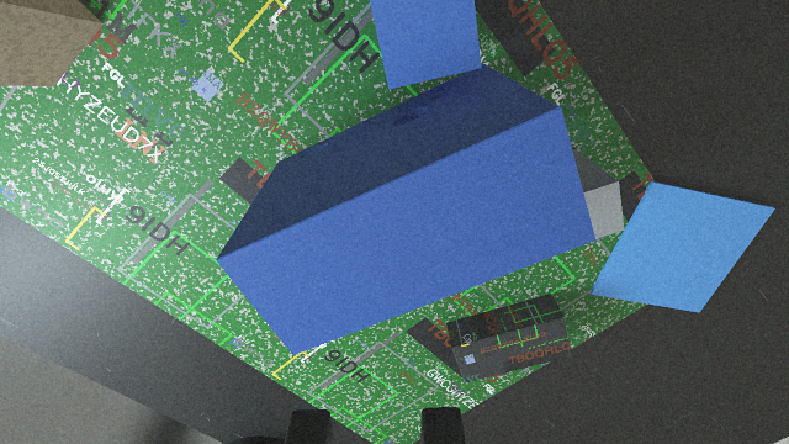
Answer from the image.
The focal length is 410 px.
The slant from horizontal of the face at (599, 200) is 0 deg.
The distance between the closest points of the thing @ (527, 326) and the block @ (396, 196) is 11 cm.
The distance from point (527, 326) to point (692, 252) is 13 cm.
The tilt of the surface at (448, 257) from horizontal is 0 deg.
